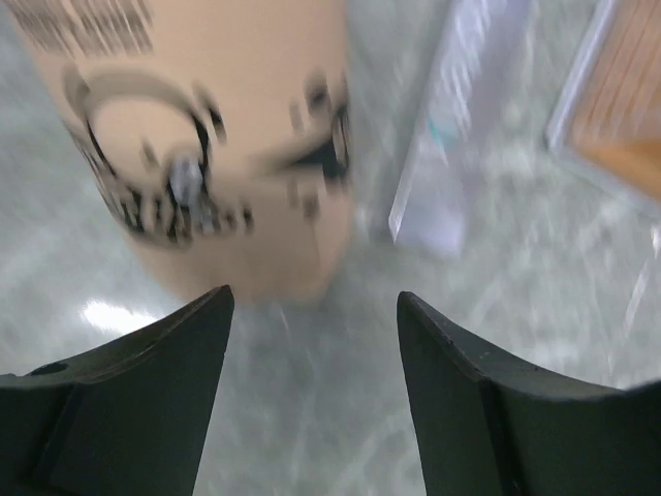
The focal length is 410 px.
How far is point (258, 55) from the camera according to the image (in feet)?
0.404

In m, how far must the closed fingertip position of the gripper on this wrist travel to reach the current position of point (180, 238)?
0.055

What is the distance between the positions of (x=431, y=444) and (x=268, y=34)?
0.405ft

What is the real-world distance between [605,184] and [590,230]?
0.035 metres

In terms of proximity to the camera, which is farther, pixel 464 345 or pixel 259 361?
pixel 259 361

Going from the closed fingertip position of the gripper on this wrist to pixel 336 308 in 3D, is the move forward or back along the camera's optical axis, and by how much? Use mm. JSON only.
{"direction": "forward", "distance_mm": 106}

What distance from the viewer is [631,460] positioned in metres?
0.039

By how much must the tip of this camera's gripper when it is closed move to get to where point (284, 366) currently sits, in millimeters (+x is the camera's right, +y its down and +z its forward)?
(-22, 54, 102)

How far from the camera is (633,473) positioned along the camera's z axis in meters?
0.039

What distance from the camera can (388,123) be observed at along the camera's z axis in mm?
251

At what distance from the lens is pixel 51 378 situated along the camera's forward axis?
2.64 inches

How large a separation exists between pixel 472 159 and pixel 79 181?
21.5cm

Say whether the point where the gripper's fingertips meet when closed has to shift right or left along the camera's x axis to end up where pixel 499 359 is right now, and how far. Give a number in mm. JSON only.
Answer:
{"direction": "right", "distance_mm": 42}

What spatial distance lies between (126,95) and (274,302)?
148 millimetres

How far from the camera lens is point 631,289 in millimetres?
309

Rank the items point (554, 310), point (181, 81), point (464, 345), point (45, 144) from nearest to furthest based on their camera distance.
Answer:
point (464, 345), point (181, 81), point (45, 144), point (554, 310)

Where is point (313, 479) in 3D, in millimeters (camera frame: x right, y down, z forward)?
(-10, 150, 263)

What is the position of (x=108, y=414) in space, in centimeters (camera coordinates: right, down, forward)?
(-3.8, 2.8, 6.9)

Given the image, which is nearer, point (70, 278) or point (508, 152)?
point (70, 278)

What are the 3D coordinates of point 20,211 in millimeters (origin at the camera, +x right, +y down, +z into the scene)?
(-163, -21, 210)

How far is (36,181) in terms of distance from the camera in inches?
8.29

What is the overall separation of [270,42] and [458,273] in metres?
0.199

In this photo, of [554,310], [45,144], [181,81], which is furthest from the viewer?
[554,310]

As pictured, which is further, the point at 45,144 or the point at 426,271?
the point at 426,271

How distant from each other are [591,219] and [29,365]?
1.226 feet

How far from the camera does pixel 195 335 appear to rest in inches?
4.43

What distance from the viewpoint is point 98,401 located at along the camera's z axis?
66 millimetres
